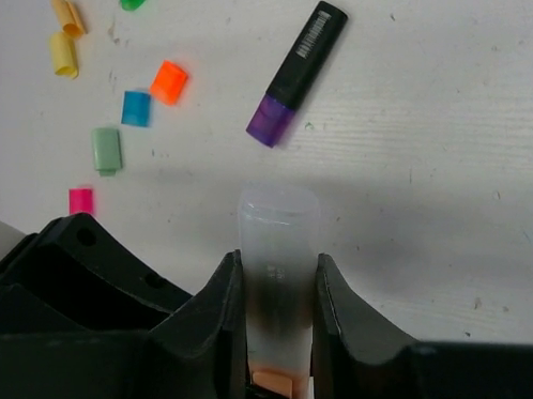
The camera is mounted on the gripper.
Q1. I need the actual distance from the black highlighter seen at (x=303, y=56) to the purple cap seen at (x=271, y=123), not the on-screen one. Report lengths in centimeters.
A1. Around 5.1cm, point to point.

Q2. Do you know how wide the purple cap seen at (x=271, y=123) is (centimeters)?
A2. Around 2.5cm, I'd say.

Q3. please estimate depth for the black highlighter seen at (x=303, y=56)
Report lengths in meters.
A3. It's about 0.287m away.

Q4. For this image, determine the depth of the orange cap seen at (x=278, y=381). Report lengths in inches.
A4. Close to 5.8in.

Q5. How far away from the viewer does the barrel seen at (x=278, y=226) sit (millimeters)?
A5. I'd say 122mm.

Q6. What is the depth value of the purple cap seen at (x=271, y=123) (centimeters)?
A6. It's 29.9cm away.

